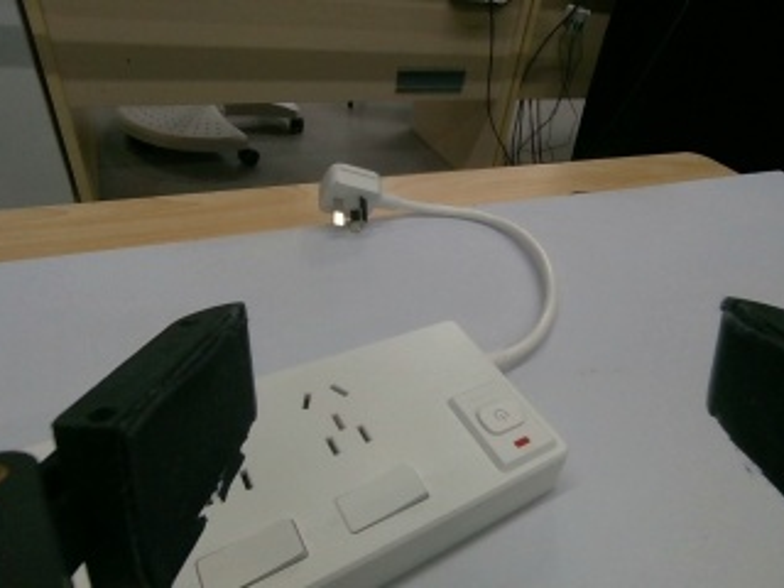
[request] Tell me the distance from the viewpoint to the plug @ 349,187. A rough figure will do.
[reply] The z-distance from the camera to the plug @ 349,187 is 13 in.
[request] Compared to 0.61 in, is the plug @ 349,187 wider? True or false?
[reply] true
